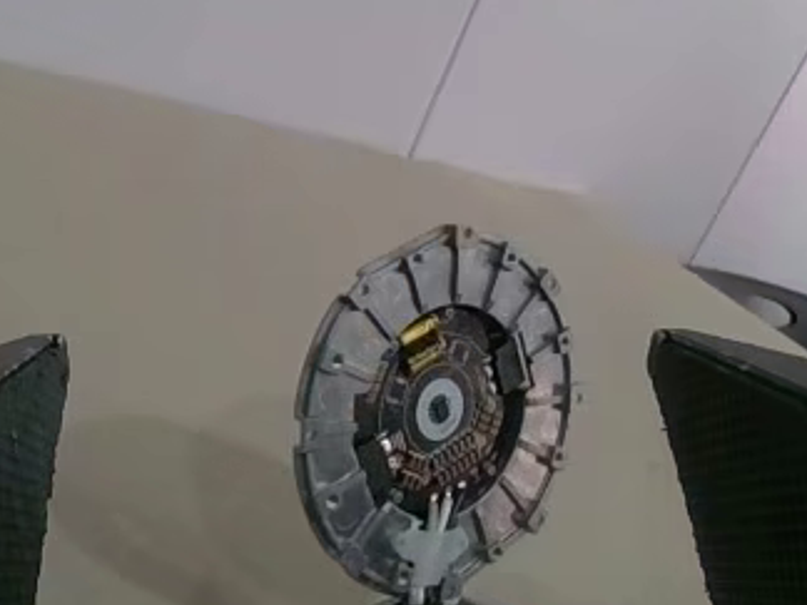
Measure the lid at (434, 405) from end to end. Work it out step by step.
True size: about 9.0 cm
Endpoints: (434, 230), (434, 598)
Size in the image = 598 - 230 = 368 px
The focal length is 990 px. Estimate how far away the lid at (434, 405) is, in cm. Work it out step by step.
Depth = focal length * true size / size in the image = 990 * 9.0 / 368 = 24.2 cm
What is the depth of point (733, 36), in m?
0.90
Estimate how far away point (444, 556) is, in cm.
24.0
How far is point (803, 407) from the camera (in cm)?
7.6
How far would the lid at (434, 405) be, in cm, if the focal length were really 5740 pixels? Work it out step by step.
Depth = focal length * true size / size in the image = 5740 * 9.0 / 368 = 140.4 cm
